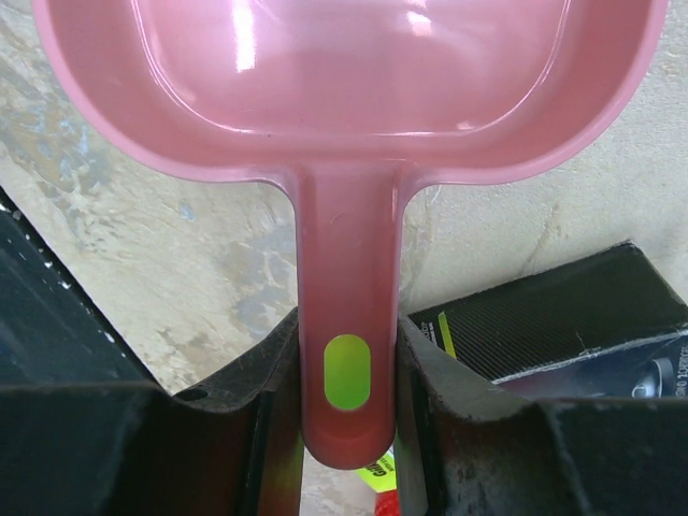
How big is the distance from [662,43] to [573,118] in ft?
0.27

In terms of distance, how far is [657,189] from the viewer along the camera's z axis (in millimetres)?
188

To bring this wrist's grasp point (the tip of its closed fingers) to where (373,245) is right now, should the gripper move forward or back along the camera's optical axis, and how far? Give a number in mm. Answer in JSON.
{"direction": "back", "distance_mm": 43}

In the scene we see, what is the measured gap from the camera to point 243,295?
0.22 metres

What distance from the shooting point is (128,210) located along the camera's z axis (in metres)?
0.19

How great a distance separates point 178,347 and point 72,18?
0.19 meters

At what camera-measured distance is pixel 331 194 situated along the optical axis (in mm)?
103

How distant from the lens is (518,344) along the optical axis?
0.20 m

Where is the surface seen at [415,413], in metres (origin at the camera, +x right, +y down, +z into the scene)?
(0.014, 0.033, 0.094)

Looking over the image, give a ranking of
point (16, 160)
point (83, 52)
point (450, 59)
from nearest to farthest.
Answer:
1. point (83, 52)
2. point (450, 59)
3. point (16, 160)

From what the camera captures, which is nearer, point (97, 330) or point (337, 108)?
point (337, 108)

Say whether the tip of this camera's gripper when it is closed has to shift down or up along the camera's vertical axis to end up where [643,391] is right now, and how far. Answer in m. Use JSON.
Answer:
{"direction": "down", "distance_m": 0.044}

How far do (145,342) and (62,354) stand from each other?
0.05 metres

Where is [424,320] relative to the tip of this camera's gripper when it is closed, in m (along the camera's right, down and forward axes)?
(0.040, 0.012, 0.076)

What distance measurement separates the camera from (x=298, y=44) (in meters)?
0.12

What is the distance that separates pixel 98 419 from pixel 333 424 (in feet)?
0.31

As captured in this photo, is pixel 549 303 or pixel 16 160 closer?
pixel 16 160

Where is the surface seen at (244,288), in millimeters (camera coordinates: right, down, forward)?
(-56, 13, 220)

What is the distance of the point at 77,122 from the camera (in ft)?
0.52

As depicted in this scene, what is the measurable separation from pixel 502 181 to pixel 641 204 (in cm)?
13.5

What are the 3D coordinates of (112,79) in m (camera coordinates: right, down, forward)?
(-0.063, -0.048, 0.109)

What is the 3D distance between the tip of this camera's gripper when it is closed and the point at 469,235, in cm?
8.4

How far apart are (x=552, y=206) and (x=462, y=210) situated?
0.135 ft

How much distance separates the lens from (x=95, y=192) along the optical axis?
180 mm

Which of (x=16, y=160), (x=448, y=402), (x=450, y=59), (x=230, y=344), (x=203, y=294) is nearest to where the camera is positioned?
(x=448, y=402)

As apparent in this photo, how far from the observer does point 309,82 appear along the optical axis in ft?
0.41

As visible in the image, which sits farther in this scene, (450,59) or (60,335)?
(60,335)
